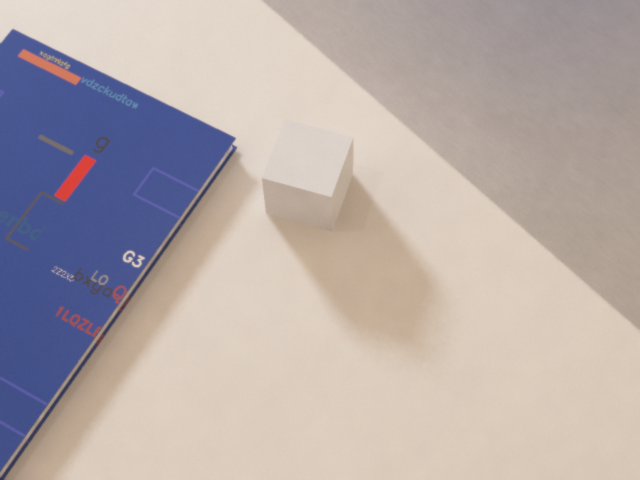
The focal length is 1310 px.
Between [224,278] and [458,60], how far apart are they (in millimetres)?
1148

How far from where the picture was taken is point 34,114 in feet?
2.073

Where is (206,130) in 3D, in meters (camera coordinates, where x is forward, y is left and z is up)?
(0.626, 0.054, 0.052)

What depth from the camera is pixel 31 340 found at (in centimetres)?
57.7

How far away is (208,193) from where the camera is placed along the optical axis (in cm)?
62.2

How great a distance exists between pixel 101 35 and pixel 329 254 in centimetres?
17.0

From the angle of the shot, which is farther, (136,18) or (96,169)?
(136,18)

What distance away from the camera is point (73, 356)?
573mm

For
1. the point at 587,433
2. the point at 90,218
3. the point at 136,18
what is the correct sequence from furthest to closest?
1. the point at 136,18
2. the point at 90,218
3. the point at 587,433

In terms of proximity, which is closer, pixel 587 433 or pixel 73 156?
pixel 587 433

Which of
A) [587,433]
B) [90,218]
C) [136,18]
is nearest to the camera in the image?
[587,433]

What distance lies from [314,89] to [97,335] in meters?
0.164

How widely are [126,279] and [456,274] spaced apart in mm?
149

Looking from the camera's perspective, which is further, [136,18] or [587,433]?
[136,18]

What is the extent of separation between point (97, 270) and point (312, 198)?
0.102 metres

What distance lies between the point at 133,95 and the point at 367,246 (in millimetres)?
137

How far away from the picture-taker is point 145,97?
2.084 feet

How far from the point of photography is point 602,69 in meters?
1.688

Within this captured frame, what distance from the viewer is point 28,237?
0.601 meters

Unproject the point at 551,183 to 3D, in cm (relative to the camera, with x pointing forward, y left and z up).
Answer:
(161.1, -28.4, 6.9)

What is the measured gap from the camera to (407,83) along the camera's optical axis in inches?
66.29

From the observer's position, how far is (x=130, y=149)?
622 mm

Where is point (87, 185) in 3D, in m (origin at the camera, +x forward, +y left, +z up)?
(0.613, 0.108, 0.025)
